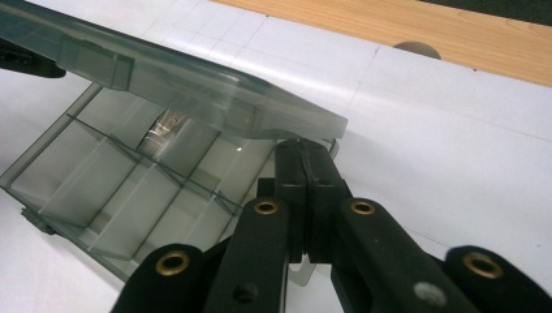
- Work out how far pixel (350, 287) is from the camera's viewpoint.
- 69 mm
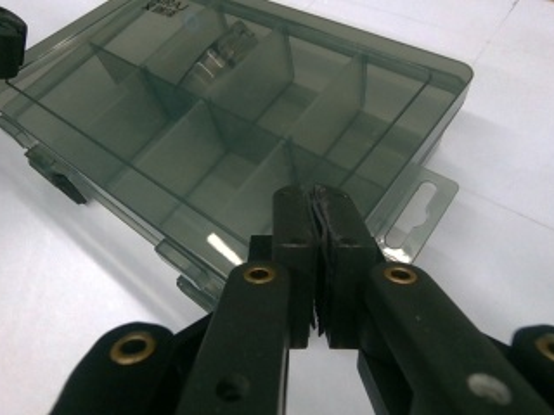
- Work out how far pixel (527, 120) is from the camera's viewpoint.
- 193 mm
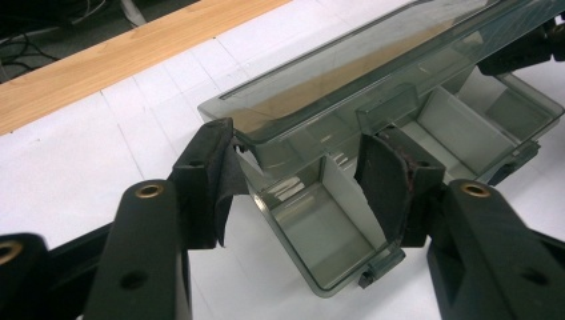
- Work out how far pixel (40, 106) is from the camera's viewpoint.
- 293 mm
